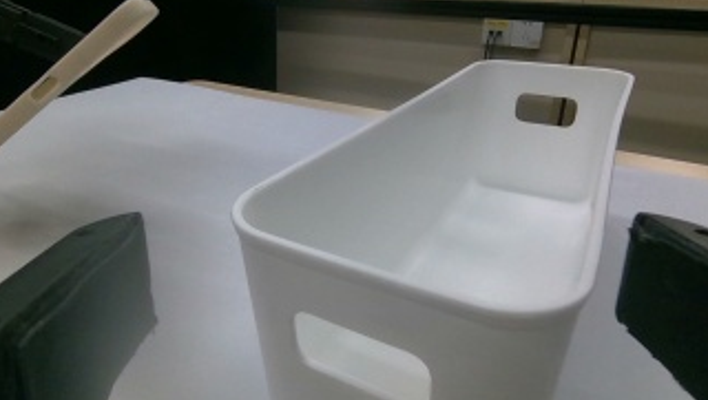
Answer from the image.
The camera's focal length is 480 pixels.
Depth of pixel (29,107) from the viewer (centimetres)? 25.6 centimetres
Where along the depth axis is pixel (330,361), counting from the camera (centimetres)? 21.7 centimetres
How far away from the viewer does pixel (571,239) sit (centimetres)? 31.1 centimetres
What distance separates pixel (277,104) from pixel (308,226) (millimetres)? 421 millimetres
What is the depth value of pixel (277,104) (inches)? 22.8 inches
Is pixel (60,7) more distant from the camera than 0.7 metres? yes
